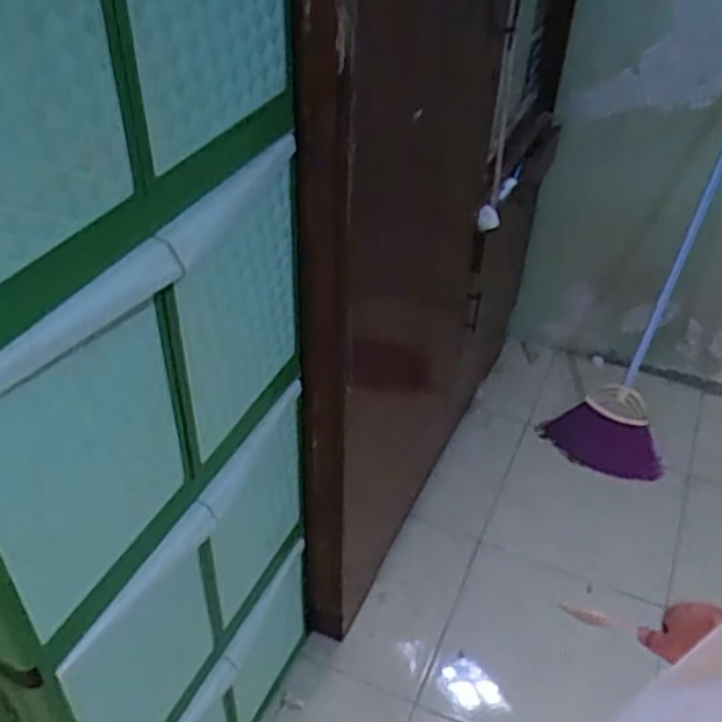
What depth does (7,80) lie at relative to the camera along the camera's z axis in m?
0.476

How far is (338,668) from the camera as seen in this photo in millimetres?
1488

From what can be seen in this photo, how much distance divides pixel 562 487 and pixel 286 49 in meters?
1.340

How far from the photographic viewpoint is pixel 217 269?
753 millimetres

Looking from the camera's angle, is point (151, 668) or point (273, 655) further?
point (273, 655)

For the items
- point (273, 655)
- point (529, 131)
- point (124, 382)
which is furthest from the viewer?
point (529, 131)

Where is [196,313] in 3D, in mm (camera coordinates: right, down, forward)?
(-158, -45, 751)

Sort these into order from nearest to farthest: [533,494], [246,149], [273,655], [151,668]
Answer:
[246,149] → [151,668] → [273,655] → [533,494]

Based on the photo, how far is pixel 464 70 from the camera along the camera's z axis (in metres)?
1.112

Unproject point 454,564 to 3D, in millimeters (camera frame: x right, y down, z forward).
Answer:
(198, 434, 1657)

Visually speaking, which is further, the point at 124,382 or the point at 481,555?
the point at 481,555

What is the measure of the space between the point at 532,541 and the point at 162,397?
1166 millimetres

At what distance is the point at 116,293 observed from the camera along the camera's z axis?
0.615 m

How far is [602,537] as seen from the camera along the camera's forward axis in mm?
1730

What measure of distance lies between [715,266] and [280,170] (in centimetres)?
143.3

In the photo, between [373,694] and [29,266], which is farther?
[373,694]

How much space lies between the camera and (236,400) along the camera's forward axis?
0.875m

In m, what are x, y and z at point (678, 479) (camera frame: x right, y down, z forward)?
(0.758, 0.284, 1.856)

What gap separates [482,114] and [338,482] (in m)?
0.631

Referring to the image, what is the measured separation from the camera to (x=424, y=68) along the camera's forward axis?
98.4cm

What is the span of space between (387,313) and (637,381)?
790 millimetres

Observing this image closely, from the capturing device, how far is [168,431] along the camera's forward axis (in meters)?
0.789

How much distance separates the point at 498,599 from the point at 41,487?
120.3 cm
